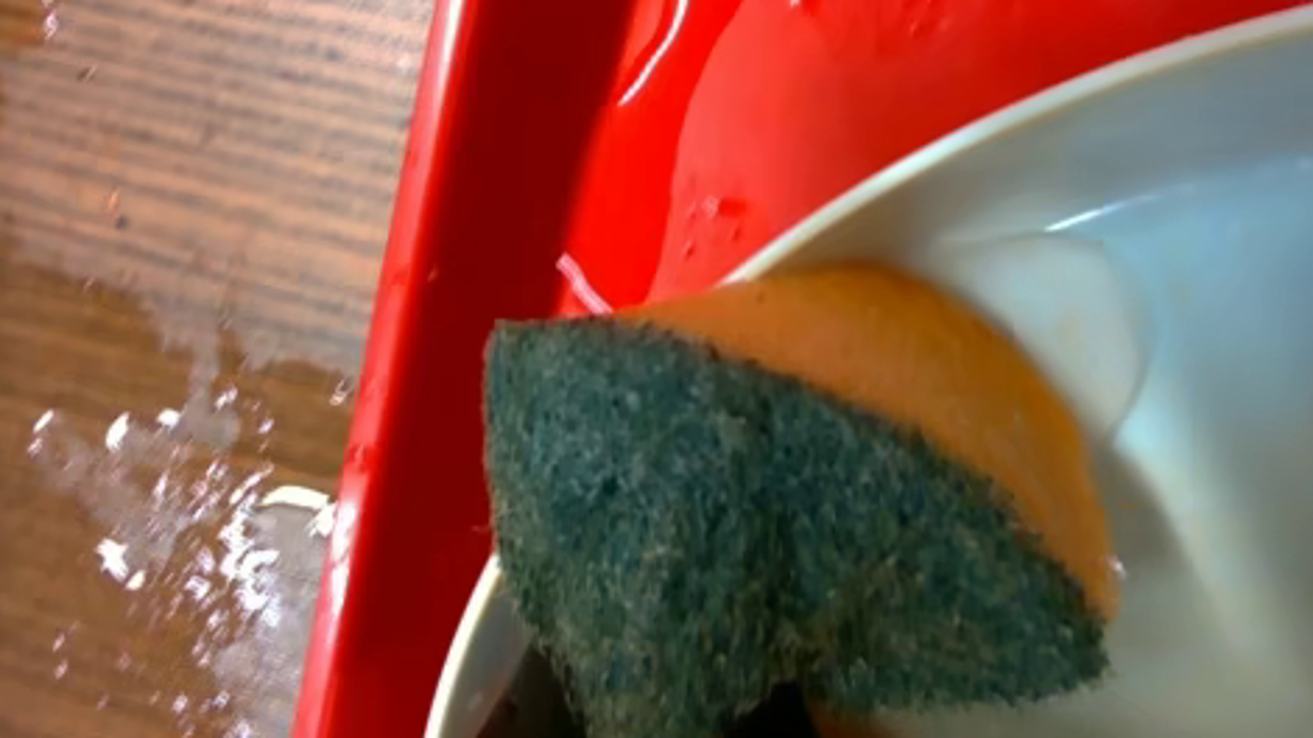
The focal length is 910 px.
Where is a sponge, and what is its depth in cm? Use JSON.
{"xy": [797, 501], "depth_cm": 6.5}
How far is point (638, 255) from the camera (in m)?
0.098
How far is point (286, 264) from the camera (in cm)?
11.0
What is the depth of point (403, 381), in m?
0.090
